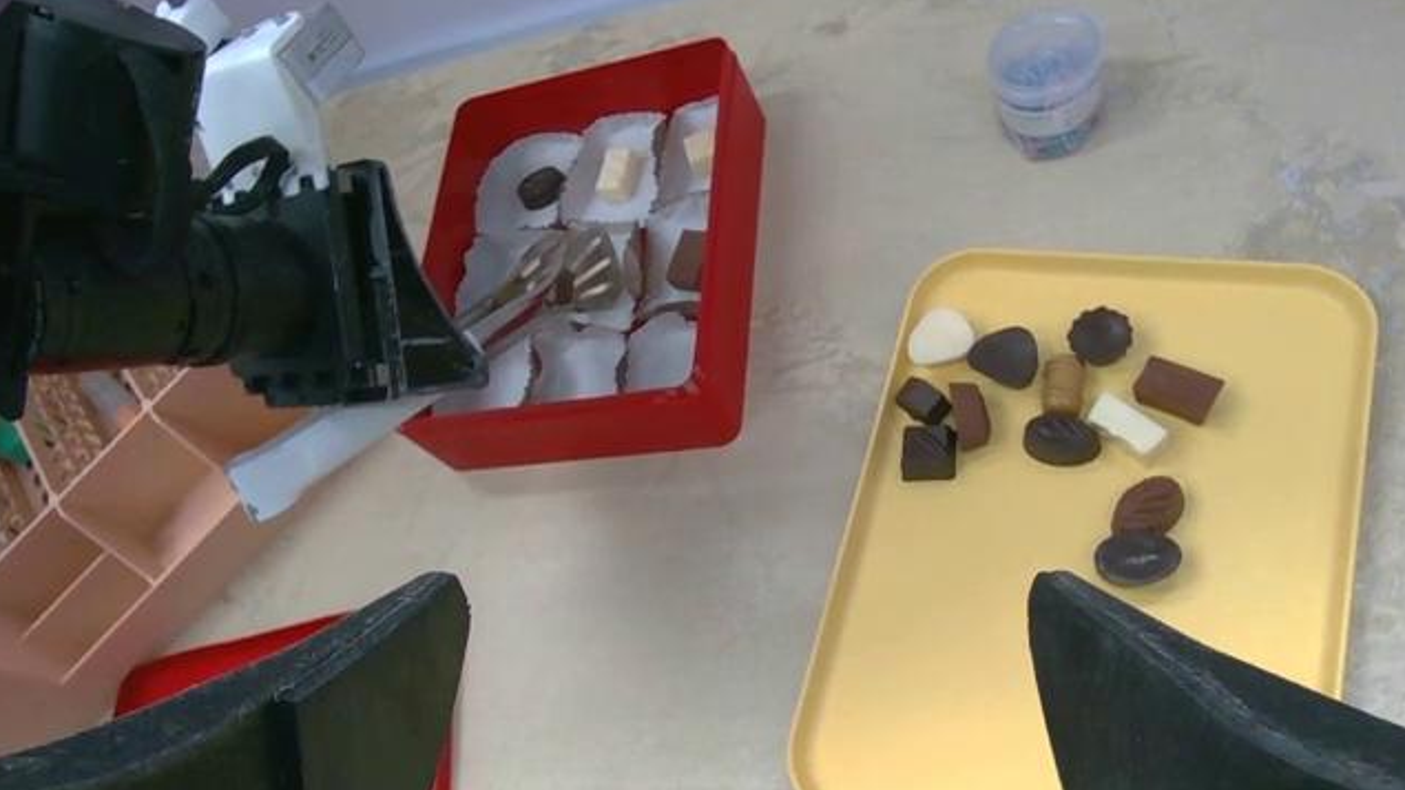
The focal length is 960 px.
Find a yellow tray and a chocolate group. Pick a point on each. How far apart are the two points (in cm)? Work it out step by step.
Yellow tray: at (921, 768), depth ≈ 43.6 cm
Chocolate group: at (1058, 441), depth ≈ 45.6 cm
Offset in the image plane ≈ 16.5 cm
Depth offset = 45.6 − 43.6 = 2.0 cm
Distance = √(offset in the image plane² + depth offset²) = √(16.5² + 2.0²) = 16.6 cm
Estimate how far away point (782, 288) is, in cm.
56.9
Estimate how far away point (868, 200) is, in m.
0.572
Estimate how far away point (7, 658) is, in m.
0.570
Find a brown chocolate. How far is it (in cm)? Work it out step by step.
Position in the image: (1175, 388)
Opposite edges: (1139, 376), (1214, 404)
Size in pixels = √((1214 − 1139)² + (404 − 376)²) = 80 px
Physical size ≈ 3.5 cm
Depth = focal length × physical size ÷ size in pixels = 960 × 3.5 ÷ 80 = 42.0 cm
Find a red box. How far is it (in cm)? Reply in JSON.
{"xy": [649, 421], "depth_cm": 51.4}
